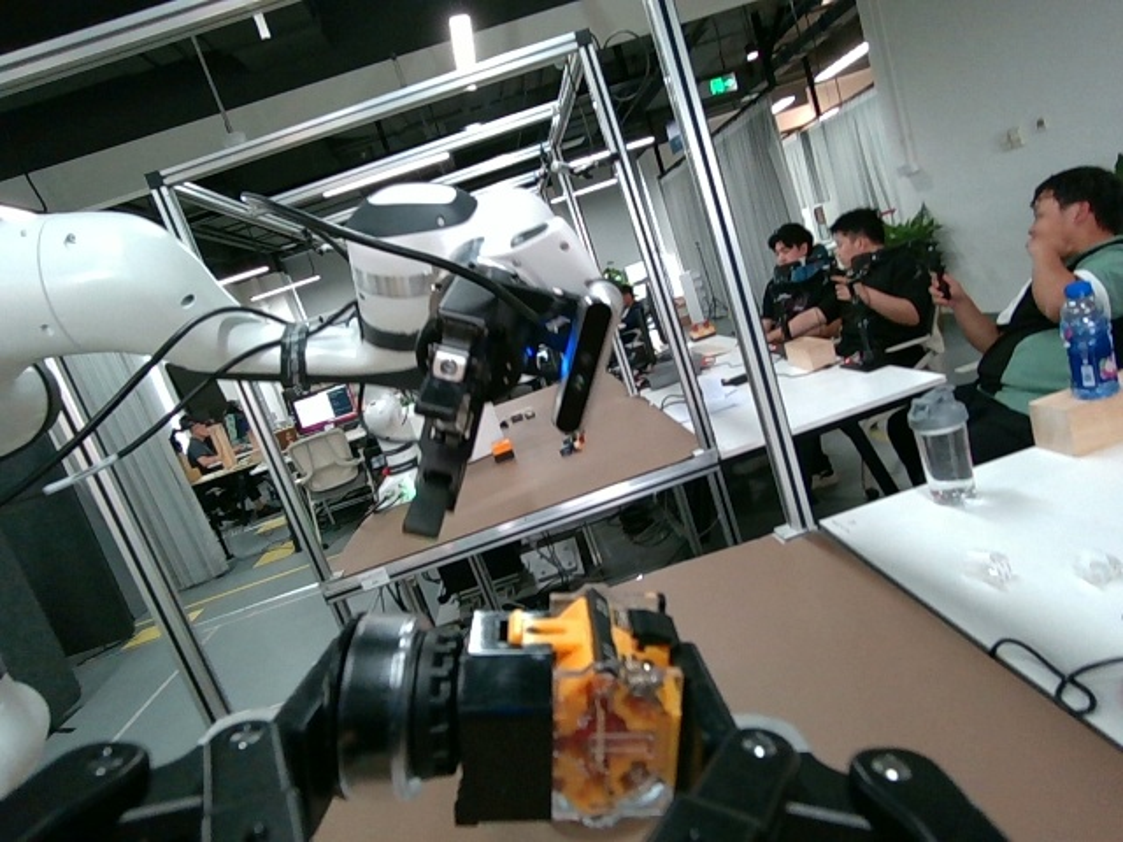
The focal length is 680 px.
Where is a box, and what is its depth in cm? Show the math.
Position in the image: (1071, 425)
Endpoints: (1076, 399), (1076, 455)
Apparent size = 455 − 399 = 56 px
True size ≈ 10.4 cm
Distance = focal length × true size ÷ apparent size = 680 × 10.4 ÷ 56 = 126.3 cm
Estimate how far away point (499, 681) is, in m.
0.125
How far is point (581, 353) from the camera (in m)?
0.437
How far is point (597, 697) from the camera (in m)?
0.124
